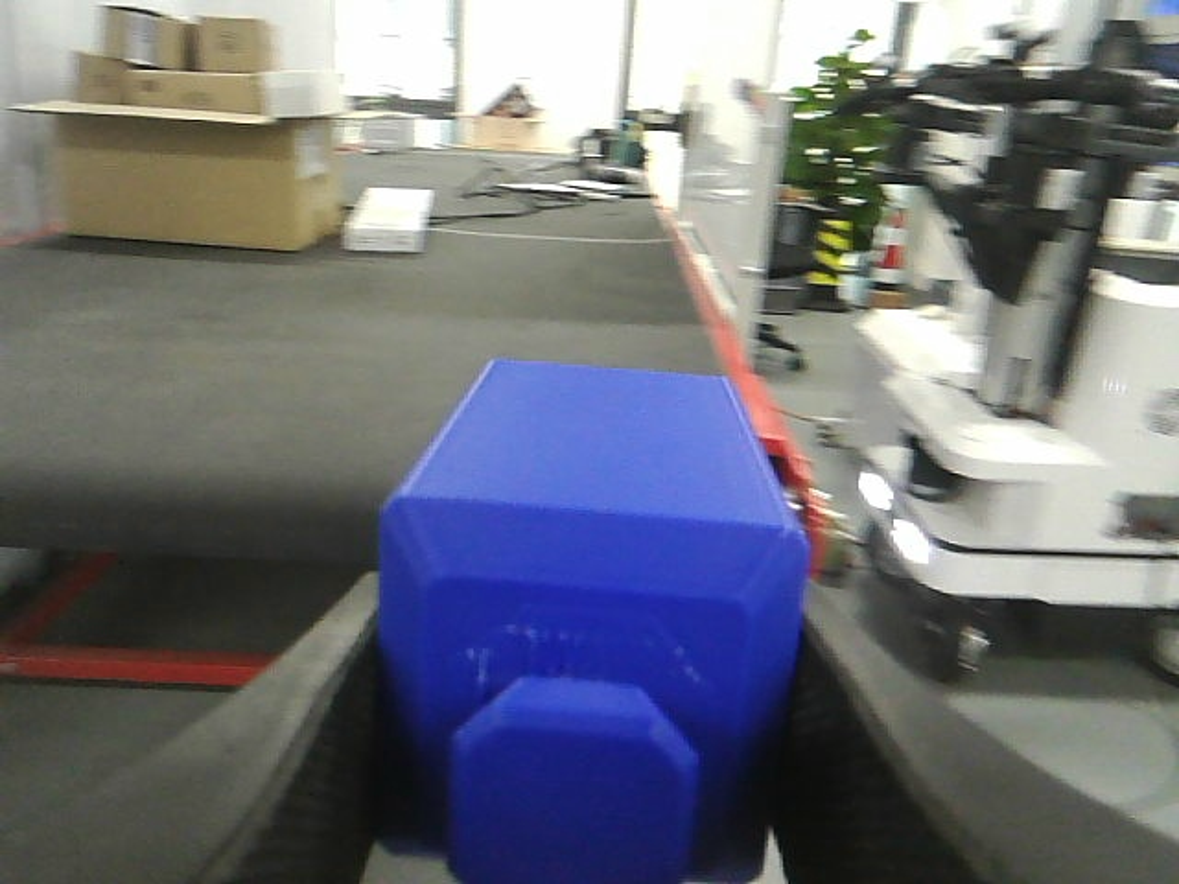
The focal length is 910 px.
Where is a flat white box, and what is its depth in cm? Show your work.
Location: (389, 220)
Edges: (347, 221), (428, 221)
Size in pixels = 428 - 347 = 81 px
Actual size ≈ 16.0 cm
Distance = focal length × actual size / size in pixels = 910 × 16.0 / 81 = 179.8 cm
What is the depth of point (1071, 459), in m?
1.724
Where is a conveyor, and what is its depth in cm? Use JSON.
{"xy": [279, 407], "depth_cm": 97.7}
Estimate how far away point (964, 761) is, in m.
0.078
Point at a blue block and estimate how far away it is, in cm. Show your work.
Location: (590, 500)
Edges: (378, 619), (800, 628)
Size in pixels = √((800 - 378)² + (628 - 619)²) = 422 px
Actual size ≈ 4.6 cm
Distance = focal length × actual size / size in pixels = 910 × 4.6 / 422 = 9.9 cm
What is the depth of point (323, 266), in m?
1.639
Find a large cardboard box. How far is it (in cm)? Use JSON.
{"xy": [186, 175], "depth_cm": 167.4}
